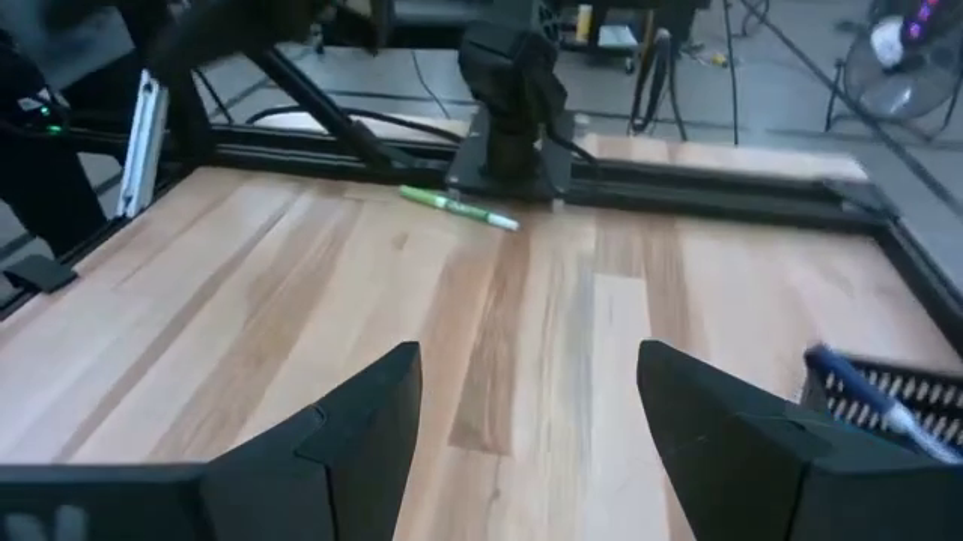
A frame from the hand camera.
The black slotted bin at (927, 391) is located 12.4 inches from the end effector's fingertips.
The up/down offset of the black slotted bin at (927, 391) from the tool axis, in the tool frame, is 4.4 inches down.
